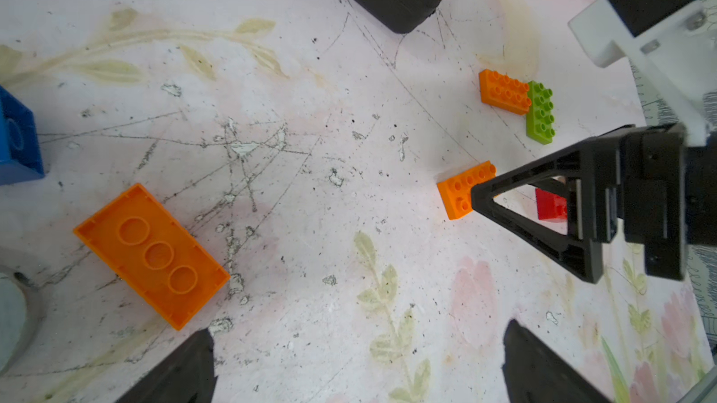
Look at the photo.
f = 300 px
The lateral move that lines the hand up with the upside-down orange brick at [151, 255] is 10 cm to the left.
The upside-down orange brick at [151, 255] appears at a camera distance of 15 cm.
